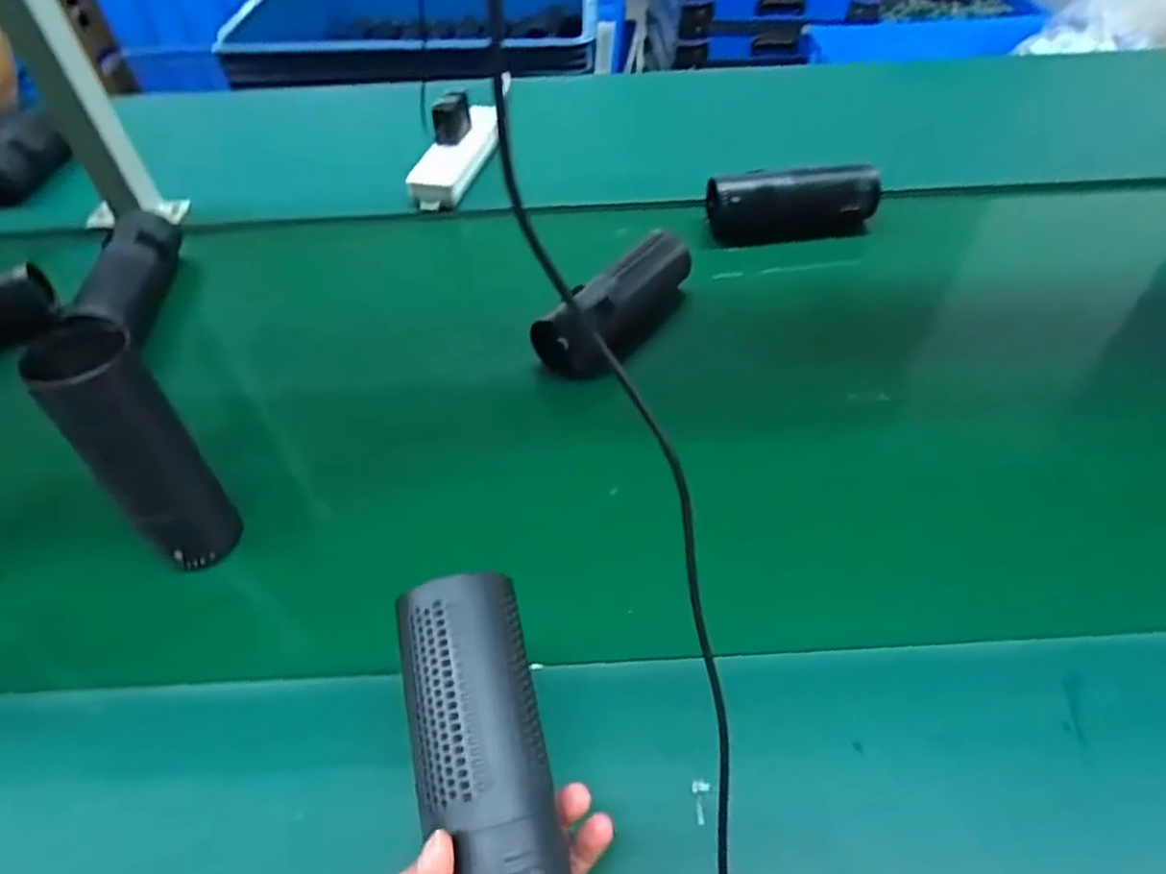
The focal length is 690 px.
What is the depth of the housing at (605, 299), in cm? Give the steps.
Edges: (543, 365), (689, 252)
Real span ≈ 16.3 cm
Span in pixels = √((689 − 543)² + (365 − 252)²) = 185 px
Distance = focal length × real span / span in pixels = 690 × 16.3 / 185 = 60.8 cm
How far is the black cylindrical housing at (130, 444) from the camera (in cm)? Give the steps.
Edges: (54, 326), (212, 563)
Real span ≈ 17.5 cm
Span in pixels = √((212 − 54)² + (563 − 326)²) = 285 px
Distance = focal length × real span / span in pixels = 690 × 17.5 / 285 = 42.4 cm
